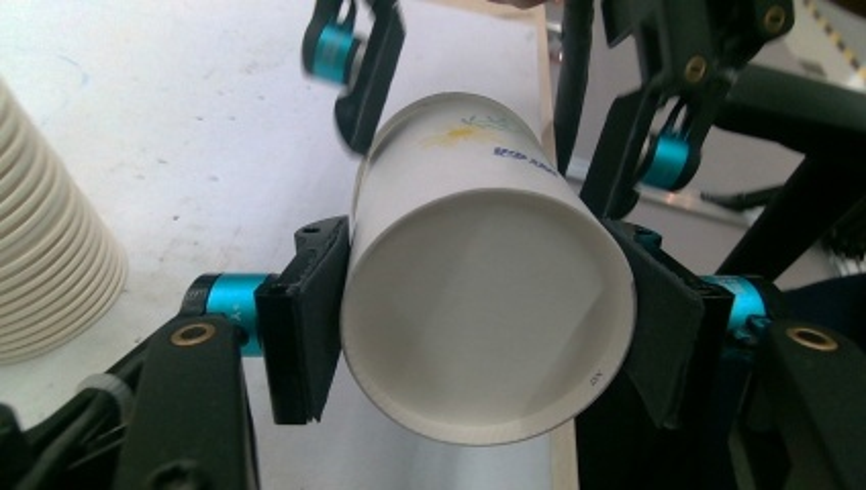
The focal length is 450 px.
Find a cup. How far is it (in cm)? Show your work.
Location: (489, 311)
Endpoints: (350, 366), (577, 196)
Apparent span = √((577 - 350)² + (366 - 196)²) = 284 px
True span ≈ 5.3 cm
Depth = focal length · true span / apparent span = 450 · 5.3 / 284 = 8.4 cm
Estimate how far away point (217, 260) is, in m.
0.22
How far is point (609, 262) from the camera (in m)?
0.08
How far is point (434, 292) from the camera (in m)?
0.08
